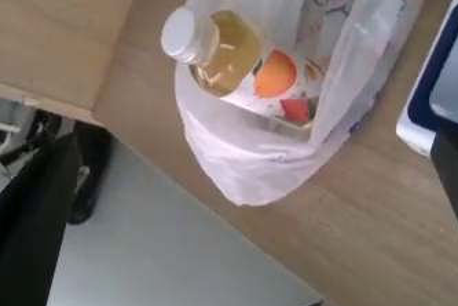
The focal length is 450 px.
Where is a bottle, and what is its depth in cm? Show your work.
Location: (264, 79)
Edge pixels: (221, 98), (261, 34)
Size in pixels = √((261 - 221)² + (98 - 34)²) = 75 px
Physical size ≈ 6.1 cm
Distance = focal length × physical size / size in pixels = 450 × 6.1 / 75 = 36.6 cm
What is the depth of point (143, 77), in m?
0.654
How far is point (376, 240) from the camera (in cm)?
36.3
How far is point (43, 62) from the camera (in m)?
0.680
